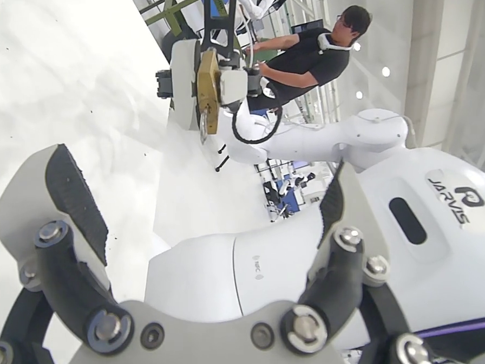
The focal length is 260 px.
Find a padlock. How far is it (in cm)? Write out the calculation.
Position in the image: (208, 81)
Edges: (207, 50), (208, 134)
Size in pixels = √((208 − 207)² + (134 − 50)²) = 84 px
Real size ≈ 5.4 cm
Distance from the camera = focal length × real size / size in pixels = 260 × 5.4 / 84 = 16.7 cm
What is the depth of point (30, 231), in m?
0.073
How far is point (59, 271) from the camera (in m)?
0.064
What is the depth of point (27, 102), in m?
0.253
